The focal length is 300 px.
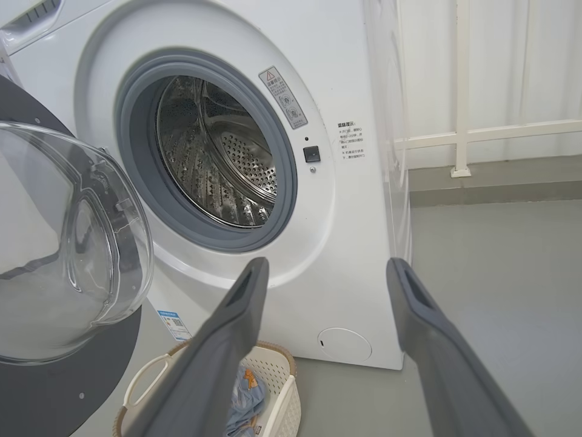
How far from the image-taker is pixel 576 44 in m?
0.764

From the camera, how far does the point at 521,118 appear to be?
2.996 feet

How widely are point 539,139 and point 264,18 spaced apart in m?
1.147

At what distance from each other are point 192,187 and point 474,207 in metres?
0.932

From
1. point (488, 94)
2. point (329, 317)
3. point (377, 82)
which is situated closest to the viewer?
point (377, 82)

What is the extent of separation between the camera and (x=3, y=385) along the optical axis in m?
0.287

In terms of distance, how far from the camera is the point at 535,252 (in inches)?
28.86

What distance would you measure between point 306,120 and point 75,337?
0.361 m

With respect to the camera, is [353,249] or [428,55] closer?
[353,249]

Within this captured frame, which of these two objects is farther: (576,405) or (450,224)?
(450,224)

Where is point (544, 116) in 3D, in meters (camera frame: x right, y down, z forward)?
(0.832, -0.335, 0.896)

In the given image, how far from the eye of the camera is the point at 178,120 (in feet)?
2.024

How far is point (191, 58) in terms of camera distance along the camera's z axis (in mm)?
391

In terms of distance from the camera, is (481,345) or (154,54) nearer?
(154,54)

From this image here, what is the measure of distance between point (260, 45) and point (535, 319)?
0.713 m

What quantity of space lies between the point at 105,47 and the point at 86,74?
0.058 m

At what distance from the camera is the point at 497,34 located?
836 millimetres

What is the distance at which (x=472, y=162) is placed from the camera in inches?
43.97

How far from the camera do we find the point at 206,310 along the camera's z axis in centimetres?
64.3

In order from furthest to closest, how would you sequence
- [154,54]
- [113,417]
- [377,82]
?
[113,417]
[154,54]
[377,82]

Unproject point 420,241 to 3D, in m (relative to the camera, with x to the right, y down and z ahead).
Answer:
(0.406, 0.075, 0.909)

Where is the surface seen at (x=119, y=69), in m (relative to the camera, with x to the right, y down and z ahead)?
(-0.248, -0.215, 0.446)

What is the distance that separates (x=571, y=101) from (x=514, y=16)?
12.73 inches
